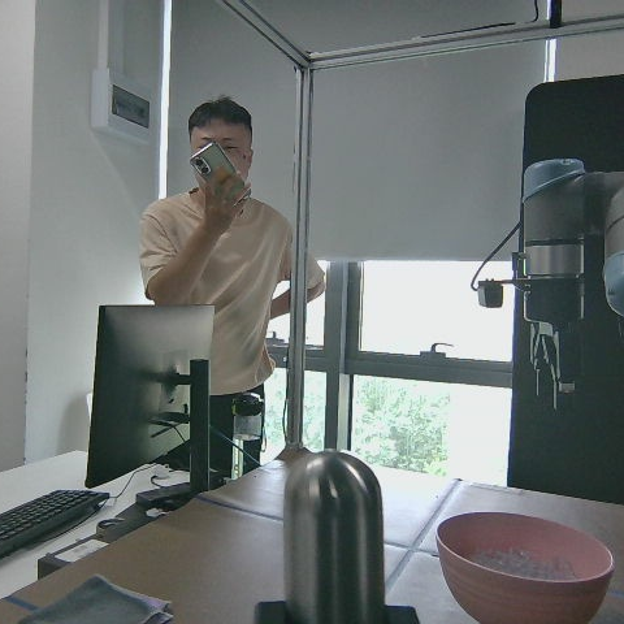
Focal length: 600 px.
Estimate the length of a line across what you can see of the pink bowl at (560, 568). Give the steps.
Actual span ≈ 19.0 cm
Edges: (442, 568), (612, 568)
Apparent span = 612 - 442 = 170 px
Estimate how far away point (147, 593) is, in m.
0.758
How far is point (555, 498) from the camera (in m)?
1.190
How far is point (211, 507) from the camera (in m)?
1.073
